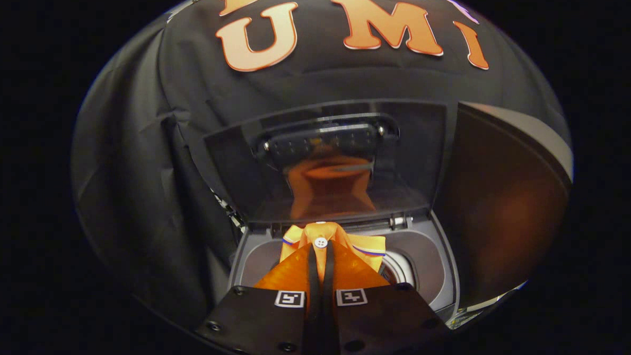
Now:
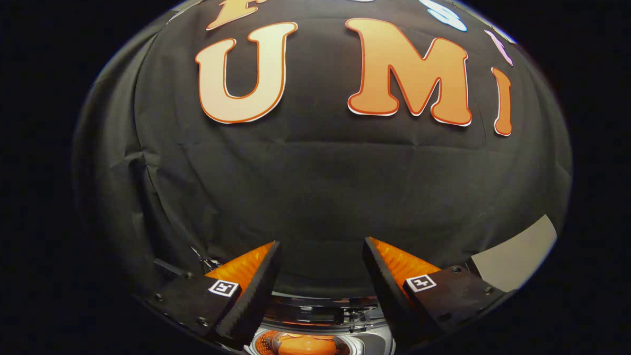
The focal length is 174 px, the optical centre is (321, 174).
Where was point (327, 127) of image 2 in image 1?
[333, 59]
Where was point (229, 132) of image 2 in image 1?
[254, 78]
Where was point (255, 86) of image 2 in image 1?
[273, 42]
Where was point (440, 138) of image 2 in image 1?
[420, 63]
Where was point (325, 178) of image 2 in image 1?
[338, 97]
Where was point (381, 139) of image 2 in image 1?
[374, 64]
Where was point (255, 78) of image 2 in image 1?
[273, 37]
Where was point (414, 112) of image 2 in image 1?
[393, 46]
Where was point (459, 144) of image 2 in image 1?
[440, 68]
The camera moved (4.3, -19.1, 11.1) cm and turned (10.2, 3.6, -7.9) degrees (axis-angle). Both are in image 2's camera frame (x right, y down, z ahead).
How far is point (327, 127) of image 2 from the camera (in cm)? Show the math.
Same point in image 1: (333, 59)
Lens distortion: too large to triangulate
Estimated depth ≈ 37.4 cm
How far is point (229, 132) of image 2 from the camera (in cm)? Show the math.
Same point in image 1: (254, 78)
Lens distortion: too large to triangulate
Estimated depth ≈ 41.1 cm
